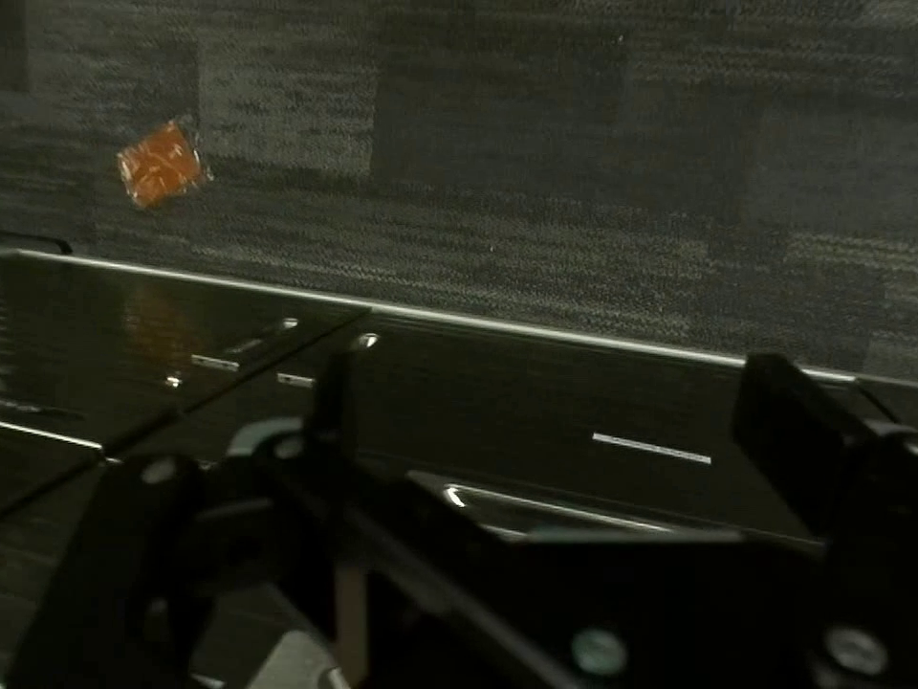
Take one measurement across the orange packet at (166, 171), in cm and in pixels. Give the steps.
Real span ≈ 11.8 cm
Edges: (149, 132), (177, 195)
Apparent span = sqrt((177 - 149)^2 + (195 - 132)^2) = 69 px
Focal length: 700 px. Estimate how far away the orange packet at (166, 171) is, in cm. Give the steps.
Distance = focal length * real span / apparent span = 700 * 11.8 / 69 = 119.7 cm
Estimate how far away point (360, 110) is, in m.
1.140
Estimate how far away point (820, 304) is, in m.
1.062
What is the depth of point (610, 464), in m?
0.554
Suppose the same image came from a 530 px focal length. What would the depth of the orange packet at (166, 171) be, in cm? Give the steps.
Distance = focal length * real span / apparent span = 530 * 11.8 / 69 = 90.6 cm
